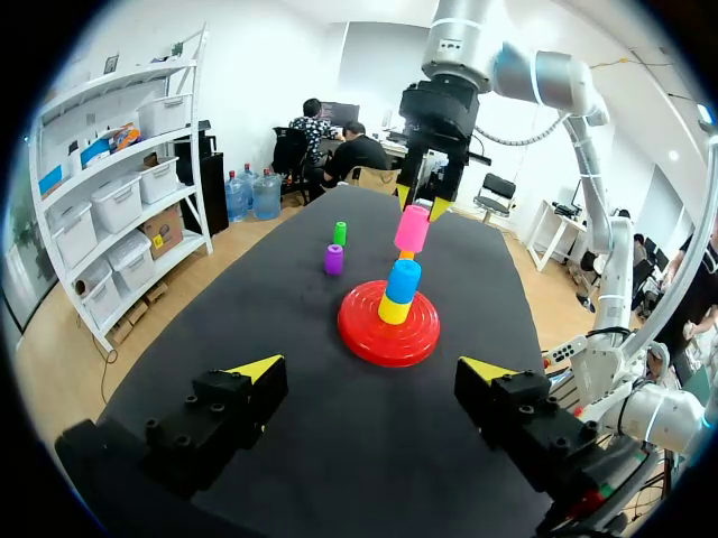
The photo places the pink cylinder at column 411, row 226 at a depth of 297 mm.
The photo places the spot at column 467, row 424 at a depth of 262 mm.
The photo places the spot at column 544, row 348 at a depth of 1193 mm.
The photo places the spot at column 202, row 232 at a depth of 1391 mm.
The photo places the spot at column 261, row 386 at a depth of 80 mm.
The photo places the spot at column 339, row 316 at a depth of 373 mm.
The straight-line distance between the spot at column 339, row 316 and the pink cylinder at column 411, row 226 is 181 mm.
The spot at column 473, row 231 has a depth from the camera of 819 mm.
